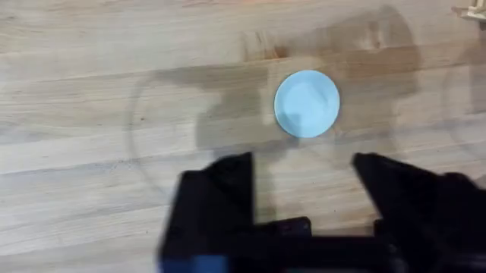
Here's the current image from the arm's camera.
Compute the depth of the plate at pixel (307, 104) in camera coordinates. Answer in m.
approx. 0.475m
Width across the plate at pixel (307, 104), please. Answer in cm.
approx. 11.5cm
